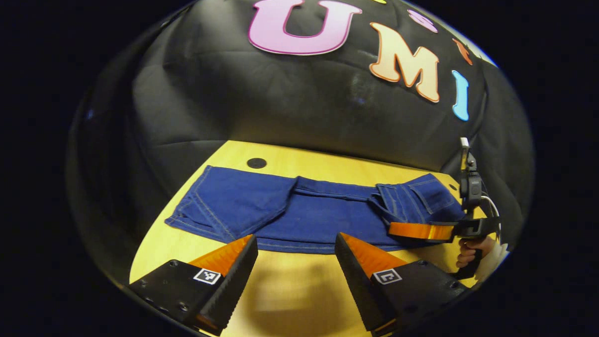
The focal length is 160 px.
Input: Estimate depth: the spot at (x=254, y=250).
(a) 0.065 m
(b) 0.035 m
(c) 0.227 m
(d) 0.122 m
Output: (d) 0.122 m
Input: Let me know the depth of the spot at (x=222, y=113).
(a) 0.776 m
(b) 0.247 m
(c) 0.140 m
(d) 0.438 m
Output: (d) 0.438 m
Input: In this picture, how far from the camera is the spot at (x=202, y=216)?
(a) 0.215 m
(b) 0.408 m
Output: (a) 0.215 m
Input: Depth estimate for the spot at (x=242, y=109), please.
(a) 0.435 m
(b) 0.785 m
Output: (a) 0.435 m
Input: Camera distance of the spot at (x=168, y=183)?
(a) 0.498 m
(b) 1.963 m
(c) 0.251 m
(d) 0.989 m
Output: (a) 0.498 m
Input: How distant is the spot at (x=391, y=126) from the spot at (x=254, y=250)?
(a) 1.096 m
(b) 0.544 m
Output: (b) 0.544 m
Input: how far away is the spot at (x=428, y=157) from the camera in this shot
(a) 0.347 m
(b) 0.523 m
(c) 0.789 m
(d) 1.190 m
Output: (b) 0.523 m
